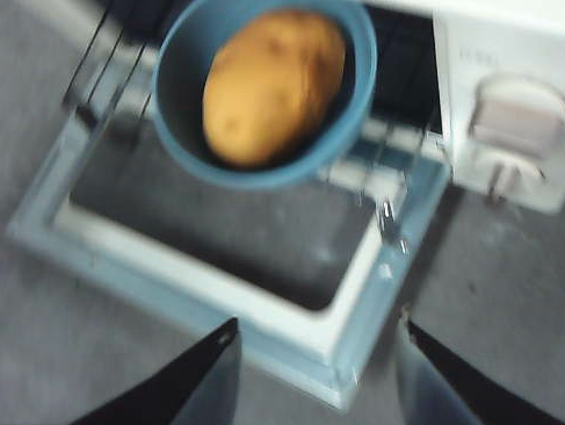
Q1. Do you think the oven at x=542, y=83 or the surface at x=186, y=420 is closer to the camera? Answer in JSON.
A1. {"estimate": "surface at x=186, y=420"}

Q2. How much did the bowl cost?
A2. I can't tell the bowl's price from a photo.

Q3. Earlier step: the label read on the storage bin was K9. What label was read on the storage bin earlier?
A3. K9

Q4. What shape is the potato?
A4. Roughly oval

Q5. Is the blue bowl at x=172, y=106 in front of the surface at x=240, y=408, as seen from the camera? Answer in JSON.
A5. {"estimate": true}

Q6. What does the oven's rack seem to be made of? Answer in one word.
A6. Metal

